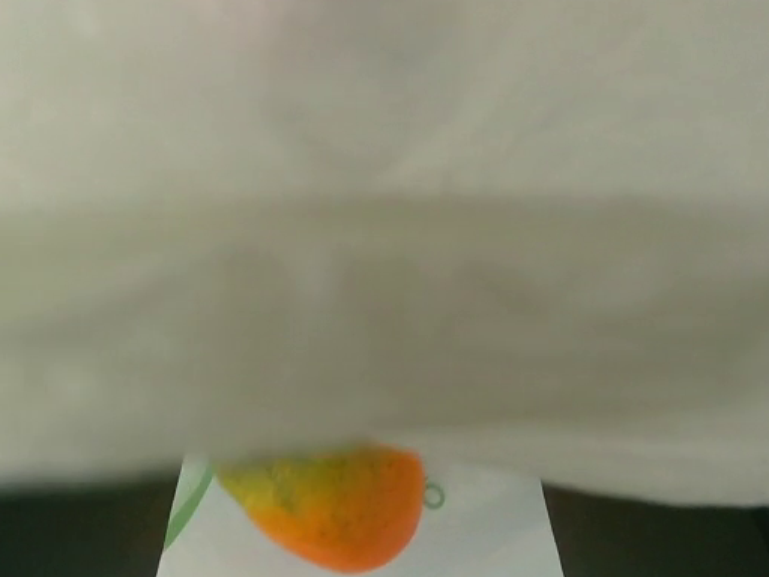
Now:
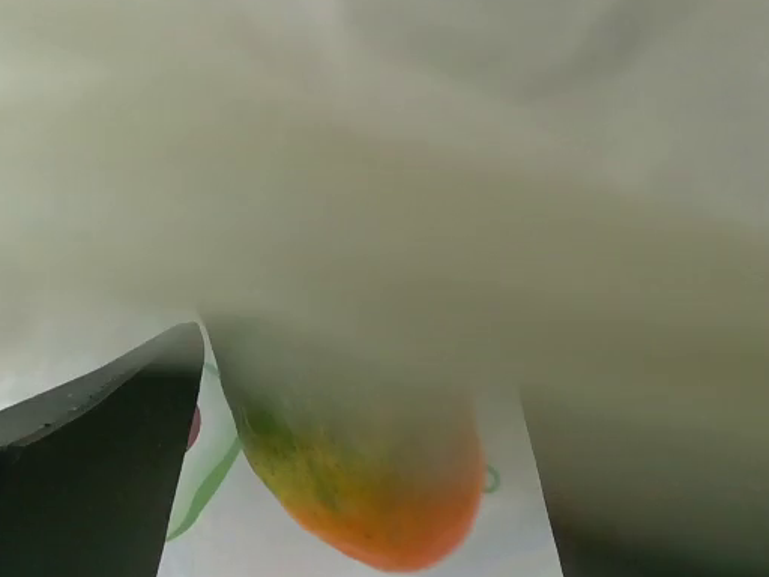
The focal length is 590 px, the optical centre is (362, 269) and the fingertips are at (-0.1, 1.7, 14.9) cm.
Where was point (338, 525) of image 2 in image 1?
[297, 526]
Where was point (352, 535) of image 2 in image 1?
[309, 535]
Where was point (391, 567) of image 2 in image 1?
[345, 566]
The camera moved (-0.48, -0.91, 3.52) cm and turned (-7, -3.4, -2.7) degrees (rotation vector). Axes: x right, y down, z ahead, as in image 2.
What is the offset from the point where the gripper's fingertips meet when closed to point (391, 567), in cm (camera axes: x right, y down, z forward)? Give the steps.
Same point in image 1: (345, 566)
Lens distortion: small
Without the rotation = (345, 566) rotated by (7, 3.4, 2.7) degrees = (368, 480)
Shift in y = 480 - 567 = -87 px
Pixels from centre = 480 - 269 = 211 px
Depth = (focal length × move down - pixels from centre × move ahead) / shift = (590 × (-0.91) - 211 × 3.52) / (-87) = (-536.9 - 742.72) / (-87) = -1279.62 / (-87) = 14.7 cm
Right of the camera = (x - centre x) × depth / focal length = (391 - 362) × 14.7 / 590 = 0.7 cm
Down from the camera = (y - centre y) × depth / focal length = (567 - 269) × 14.7 / 590 = 7.4 cm
From the fingertips = (right, down, depth) - fingertips = (0.7, 7.4, 14.7) - (-0.1, 1.7, 14.9) = (0.8, 5.7, -0.2) cm
Would closing now pinch that exact spot? no
